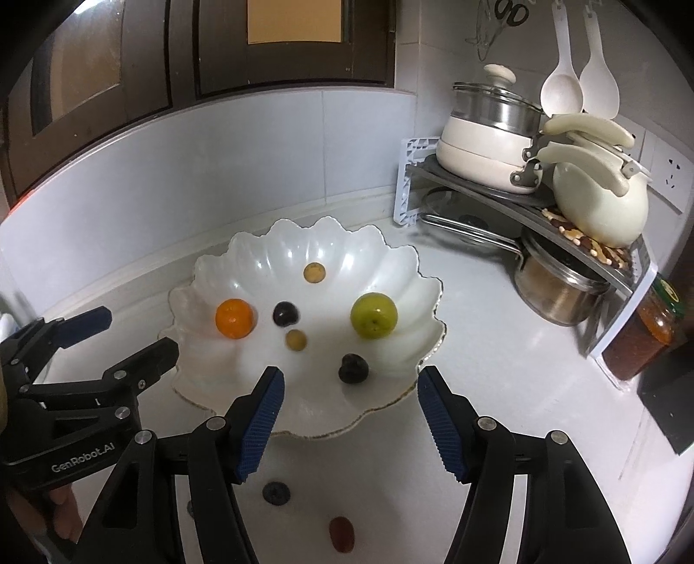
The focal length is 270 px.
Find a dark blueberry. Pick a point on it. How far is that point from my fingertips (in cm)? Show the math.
Where the fingertips would meet: at (353, 372), depth: about 12.9 cm
Dark blueberry: at (355, 368), depth: about 23.2 cm
Ahead = object depth - fingertip depth = 23.2 - 12.9 = 10.3 cm
Right of the fingertips: about 0.3 cm
Down from the fingertips: about 2.6 cm
Distance = sqrt(ahead^2 + right^2 + down^2) = sqrt(10.3^2 + 0.3^2 + 2.6^2) = 10.6 cm
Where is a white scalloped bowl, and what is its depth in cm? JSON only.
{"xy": [261, 271], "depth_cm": 33.2}
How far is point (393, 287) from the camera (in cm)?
31.0
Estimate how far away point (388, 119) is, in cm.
38.1
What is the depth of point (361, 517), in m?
0.160
